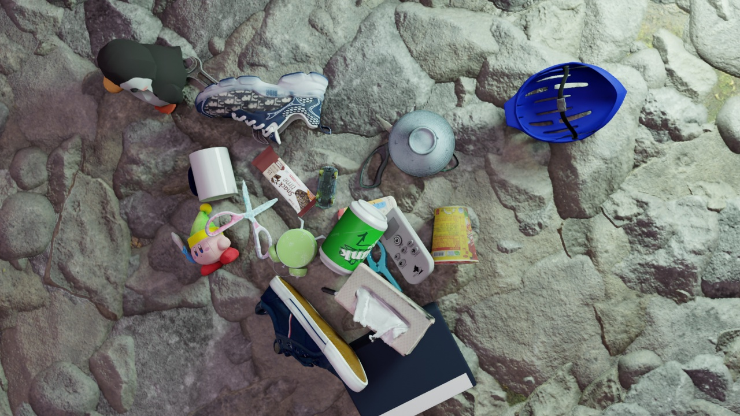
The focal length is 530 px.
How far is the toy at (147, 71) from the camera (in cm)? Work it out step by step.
Endpoints: (98, 66), (185, 67)
Actual size ≈ 17.2 cm
Apparent size = √((185 − 98)² + (67 − 66)²) = 87 px
Depth = focal length × actual size ÷ apparent size = 530 × 17.2 ÷ 87 = 104.8 cm
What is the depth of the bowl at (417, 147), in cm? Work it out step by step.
Endpoints: (387, 143), (455, 143)
Actual size ≈ 13.5 cm
Apparent size = 455 − 387 = 68 px
Depth = focal length × actual size ÷ apparent size = 530 × 13.5 ÷ 68 = 105.2 cm
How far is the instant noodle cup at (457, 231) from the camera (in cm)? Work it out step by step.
Endpoints: (454, 205), (454, 263)
Actual size ≈ 11.6 cm
Apparent size = 263 − 205 = 58 px
Depth = focal length × actual size ÷ apparent size = 530 × 11.6 ÷ 58 = 106.0 cm
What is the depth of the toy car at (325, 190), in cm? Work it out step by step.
Endpoints: (329, 166), (324, 209)
Actual size ≈ 9.0 cm
Apparent size = √((329 − 324)² + (209 − 166)²) = 43 px
Depth = focal length × actual size ÷ apparent size = 530 × 9.0 ÷ 43 = 110.9 cm
